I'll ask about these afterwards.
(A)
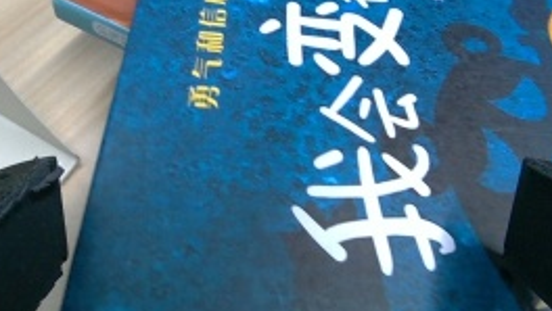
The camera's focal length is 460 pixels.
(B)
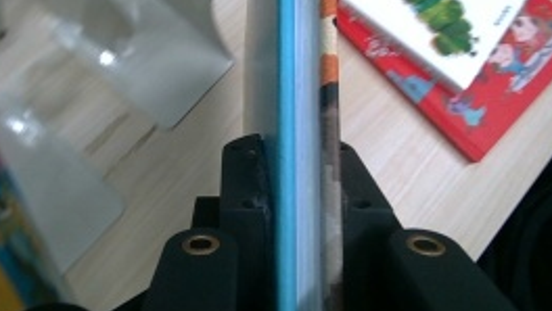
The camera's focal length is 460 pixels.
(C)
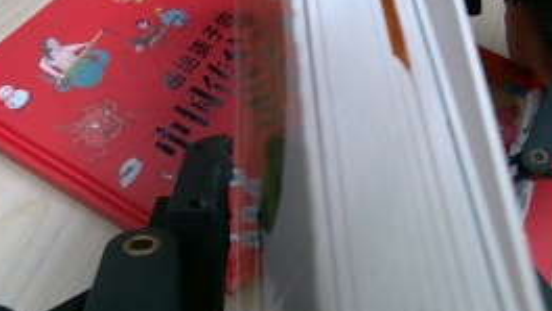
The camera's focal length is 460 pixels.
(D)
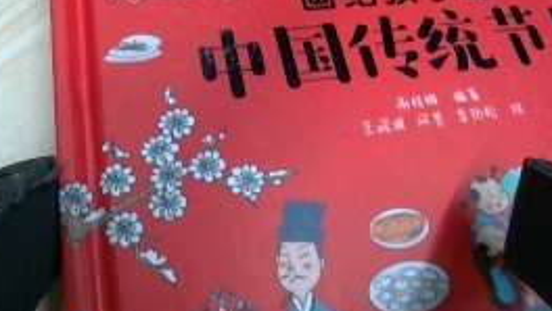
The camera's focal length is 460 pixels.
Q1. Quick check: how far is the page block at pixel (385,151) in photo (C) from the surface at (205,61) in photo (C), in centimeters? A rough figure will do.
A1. 16

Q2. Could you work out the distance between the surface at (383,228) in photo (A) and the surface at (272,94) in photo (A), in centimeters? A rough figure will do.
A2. 4

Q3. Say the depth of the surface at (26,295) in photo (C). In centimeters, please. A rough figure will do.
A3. 15

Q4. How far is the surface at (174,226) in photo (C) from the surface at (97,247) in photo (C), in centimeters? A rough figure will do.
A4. 10

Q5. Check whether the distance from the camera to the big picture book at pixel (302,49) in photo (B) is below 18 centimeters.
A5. yes

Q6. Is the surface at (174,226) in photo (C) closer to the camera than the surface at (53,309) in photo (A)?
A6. yes

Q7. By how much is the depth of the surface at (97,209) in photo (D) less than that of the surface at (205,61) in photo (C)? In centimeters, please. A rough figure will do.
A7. 12

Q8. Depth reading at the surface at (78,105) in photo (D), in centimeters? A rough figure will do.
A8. 9

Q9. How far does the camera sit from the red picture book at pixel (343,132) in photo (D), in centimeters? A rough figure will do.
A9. 10

